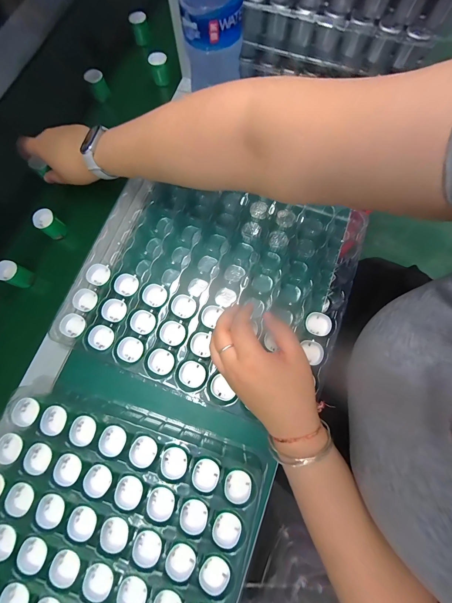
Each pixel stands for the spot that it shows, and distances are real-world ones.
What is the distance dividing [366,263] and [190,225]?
14.01 inches

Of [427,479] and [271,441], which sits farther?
[271,441]

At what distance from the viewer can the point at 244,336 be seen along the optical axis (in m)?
0.259

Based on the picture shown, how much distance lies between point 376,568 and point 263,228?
38.4 cm

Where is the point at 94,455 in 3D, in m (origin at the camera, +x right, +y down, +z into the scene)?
(-0.142, 0.166, 0.288)

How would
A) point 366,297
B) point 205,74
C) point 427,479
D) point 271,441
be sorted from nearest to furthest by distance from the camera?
point 427,479, point 271,441, point 205,74, point 366,297

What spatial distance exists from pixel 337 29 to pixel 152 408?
0.537 meters

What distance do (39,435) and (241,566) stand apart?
0.248m

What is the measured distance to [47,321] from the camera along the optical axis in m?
1.309

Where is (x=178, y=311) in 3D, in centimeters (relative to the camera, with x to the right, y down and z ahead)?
(-6.1, 1.3, 34.1)

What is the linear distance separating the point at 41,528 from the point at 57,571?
4.5 cm

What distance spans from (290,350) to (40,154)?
1.342 ft

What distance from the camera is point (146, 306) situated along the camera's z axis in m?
0.333

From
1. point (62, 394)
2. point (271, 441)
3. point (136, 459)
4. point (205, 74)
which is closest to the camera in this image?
point (271, 441)

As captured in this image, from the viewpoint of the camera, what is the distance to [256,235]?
396 mm

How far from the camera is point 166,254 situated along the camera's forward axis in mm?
383

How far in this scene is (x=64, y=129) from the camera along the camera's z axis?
0.355 metres

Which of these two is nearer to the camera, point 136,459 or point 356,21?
point 136,459

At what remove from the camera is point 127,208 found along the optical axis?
0.368 metres

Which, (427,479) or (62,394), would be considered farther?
(62,394)

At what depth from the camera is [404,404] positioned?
218 mm

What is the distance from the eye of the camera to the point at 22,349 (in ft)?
3.965

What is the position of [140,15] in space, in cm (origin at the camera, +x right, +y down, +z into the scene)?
(-15.2, -50.7, 47.3)
